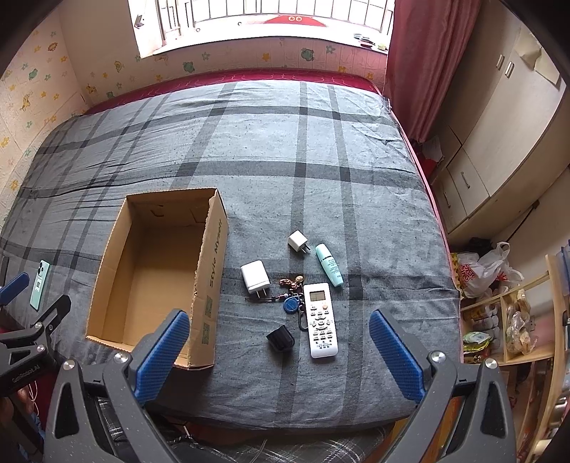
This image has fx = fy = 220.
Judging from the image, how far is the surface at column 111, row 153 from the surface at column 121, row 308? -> About 25.0 inches
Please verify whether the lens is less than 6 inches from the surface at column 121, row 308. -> No
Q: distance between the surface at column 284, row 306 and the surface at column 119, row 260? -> About 13.3 inches
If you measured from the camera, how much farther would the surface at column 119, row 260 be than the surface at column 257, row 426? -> About 2.2 inches
